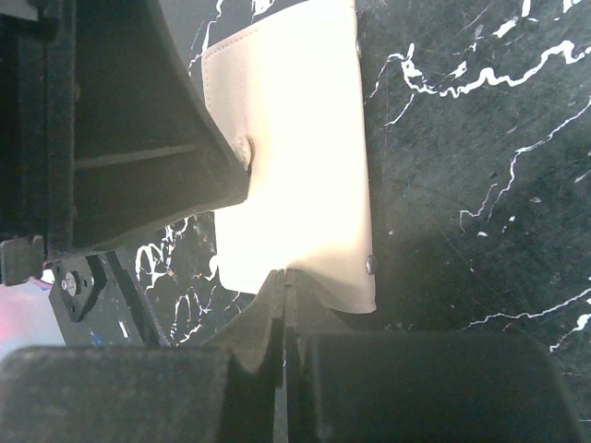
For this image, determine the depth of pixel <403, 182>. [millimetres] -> Approx. 133 millimetres.
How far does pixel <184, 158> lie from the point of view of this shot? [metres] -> Approx. 0.128 metres.
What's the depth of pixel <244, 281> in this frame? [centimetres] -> Approx. 17.6 centimetres.
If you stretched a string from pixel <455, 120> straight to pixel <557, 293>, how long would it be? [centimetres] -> Approx. 5.6 centimetres.
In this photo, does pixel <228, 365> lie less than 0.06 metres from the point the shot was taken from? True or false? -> True.
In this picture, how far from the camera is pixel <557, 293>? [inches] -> Approx. 4.2 inches.
